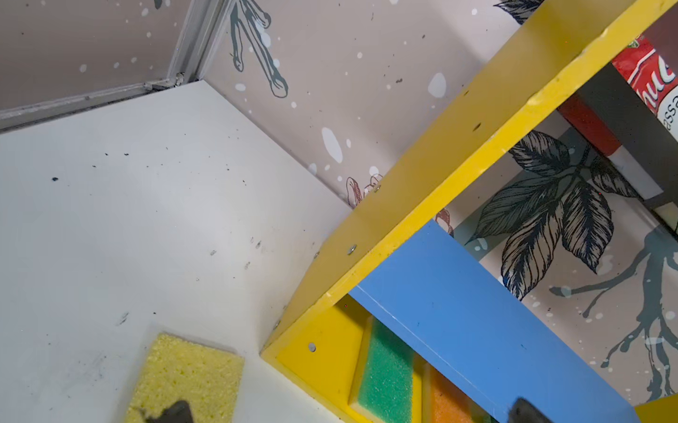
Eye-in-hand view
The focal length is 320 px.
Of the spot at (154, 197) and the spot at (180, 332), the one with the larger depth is the spot at (154, 197).
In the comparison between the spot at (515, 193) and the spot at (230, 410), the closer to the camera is the spot at (230, 410).
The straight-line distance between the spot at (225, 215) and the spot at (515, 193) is 48.7 centimeters.
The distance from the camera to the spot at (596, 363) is 66.9 centimeters.
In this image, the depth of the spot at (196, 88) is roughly 53.4 centimeters.
